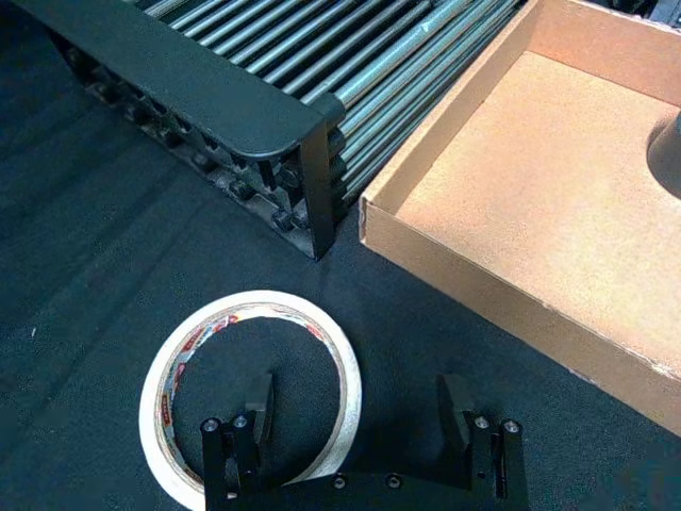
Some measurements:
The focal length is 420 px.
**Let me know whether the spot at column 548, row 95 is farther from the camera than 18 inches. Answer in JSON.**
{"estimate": false}

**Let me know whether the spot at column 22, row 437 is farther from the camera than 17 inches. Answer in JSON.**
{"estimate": false}

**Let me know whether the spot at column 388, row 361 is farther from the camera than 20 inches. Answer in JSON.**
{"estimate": false}

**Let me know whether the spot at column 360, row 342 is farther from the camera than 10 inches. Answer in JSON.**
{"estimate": false}

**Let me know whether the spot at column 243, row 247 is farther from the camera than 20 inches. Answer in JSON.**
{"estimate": false}

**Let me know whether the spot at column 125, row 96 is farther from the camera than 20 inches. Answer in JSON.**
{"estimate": false}

